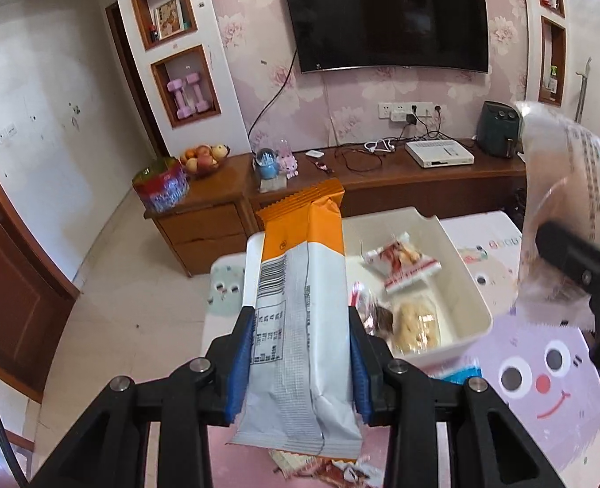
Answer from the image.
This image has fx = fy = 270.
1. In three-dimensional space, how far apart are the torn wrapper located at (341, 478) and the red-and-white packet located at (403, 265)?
31.2 cm.
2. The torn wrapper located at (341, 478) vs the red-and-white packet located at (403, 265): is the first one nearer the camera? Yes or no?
Yes.
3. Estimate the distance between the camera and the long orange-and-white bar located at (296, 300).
10.0 cm.
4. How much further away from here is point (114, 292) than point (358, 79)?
25.1 cm.
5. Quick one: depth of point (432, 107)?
130.3 cm.
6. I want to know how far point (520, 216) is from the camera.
107.9 cm.
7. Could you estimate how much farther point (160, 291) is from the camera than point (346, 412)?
134.3 cm.
